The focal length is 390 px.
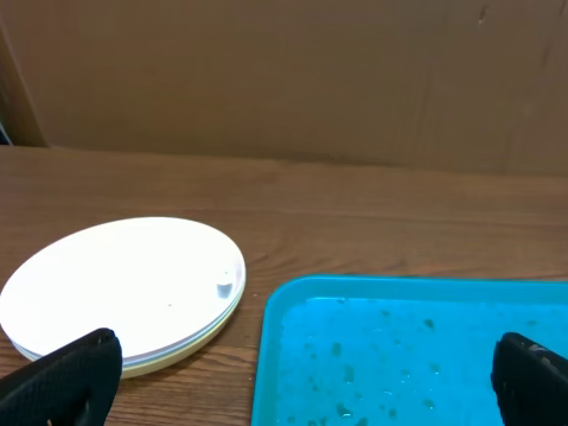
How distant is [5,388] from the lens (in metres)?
0.067

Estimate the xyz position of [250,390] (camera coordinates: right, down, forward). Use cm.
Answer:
(-2.2, 12.3, 26.6)

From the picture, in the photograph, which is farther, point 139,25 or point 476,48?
point 139,25

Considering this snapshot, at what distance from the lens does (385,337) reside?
0.993 ft

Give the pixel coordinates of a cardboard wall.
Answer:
(340, 70)

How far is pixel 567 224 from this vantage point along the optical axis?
0.463 metres

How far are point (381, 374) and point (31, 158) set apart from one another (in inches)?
23.41

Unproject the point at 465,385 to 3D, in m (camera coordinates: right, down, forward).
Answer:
(0.130, 0.123, 0.265)

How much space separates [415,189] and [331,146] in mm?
150

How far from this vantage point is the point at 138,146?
0.667m

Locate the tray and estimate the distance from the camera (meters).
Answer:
(461, 354), 0.289 meters

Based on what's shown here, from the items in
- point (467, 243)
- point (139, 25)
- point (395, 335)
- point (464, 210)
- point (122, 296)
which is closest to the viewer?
point (395, 335)

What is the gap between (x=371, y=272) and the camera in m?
0.380

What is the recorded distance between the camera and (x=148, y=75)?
594mm

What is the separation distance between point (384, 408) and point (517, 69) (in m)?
0.490

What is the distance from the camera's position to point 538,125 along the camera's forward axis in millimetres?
549

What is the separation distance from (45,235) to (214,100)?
0.981 ft

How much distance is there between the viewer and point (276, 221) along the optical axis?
461 mm

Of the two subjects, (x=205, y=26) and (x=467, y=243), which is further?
(x=205, y=26)
